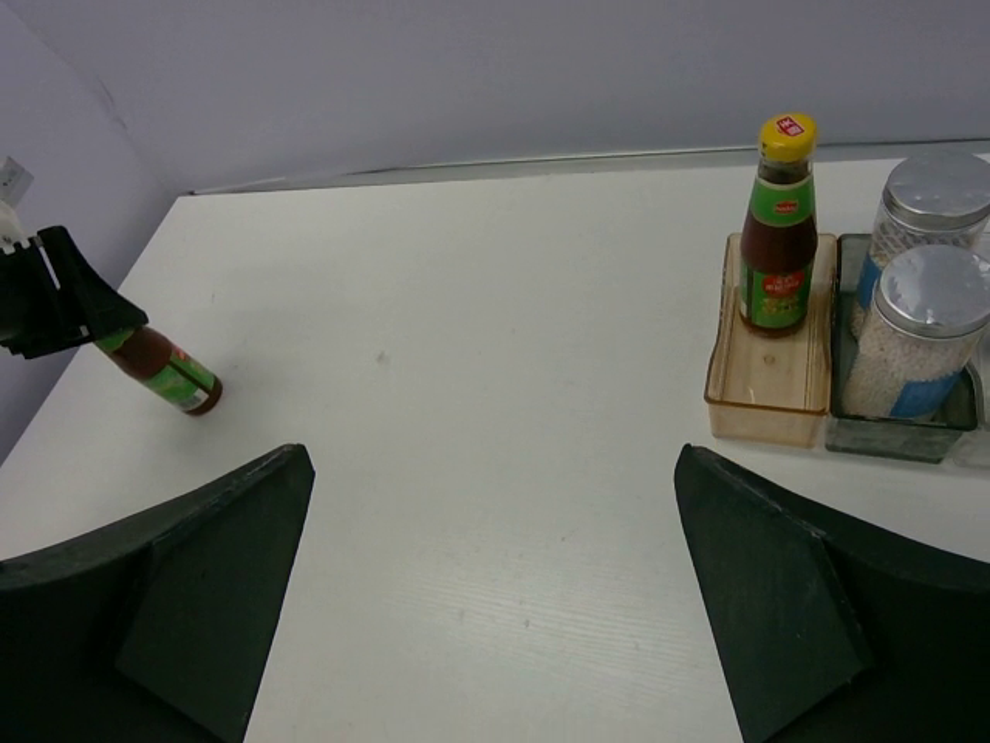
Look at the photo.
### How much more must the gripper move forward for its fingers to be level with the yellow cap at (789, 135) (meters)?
About 0.26m.

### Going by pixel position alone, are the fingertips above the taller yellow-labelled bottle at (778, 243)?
No.

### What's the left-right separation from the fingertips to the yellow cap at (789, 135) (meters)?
0.18m right.

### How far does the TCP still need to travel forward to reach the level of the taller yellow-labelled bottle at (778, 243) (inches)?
About 10in.

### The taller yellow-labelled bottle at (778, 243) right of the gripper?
Yes.

